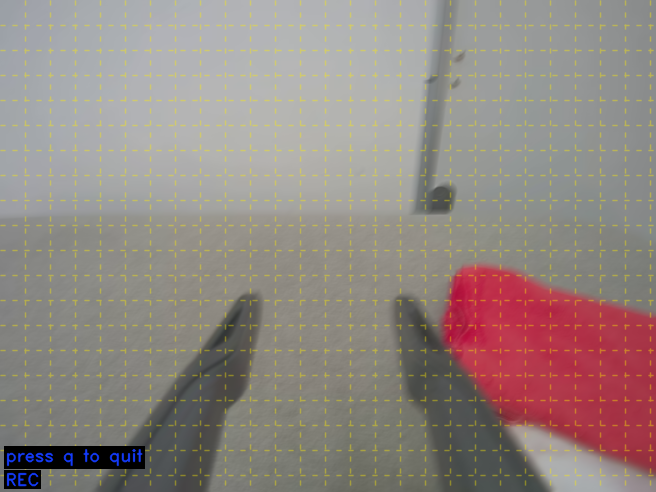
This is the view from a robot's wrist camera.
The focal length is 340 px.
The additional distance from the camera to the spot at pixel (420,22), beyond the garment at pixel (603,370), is 251 millimetres.
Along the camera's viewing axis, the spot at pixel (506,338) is 218 millimetres out.
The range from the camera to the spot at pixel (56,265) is 364 millimetres.
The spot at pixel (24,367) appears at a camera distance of 260 millimetres.
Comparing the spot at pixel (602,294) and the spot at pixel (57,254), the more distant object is the spot at pixel (57,254).
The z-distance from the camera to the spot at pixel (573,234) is 369 millimetres.
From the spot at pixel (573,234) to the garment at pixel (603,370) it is 215 millimetres.
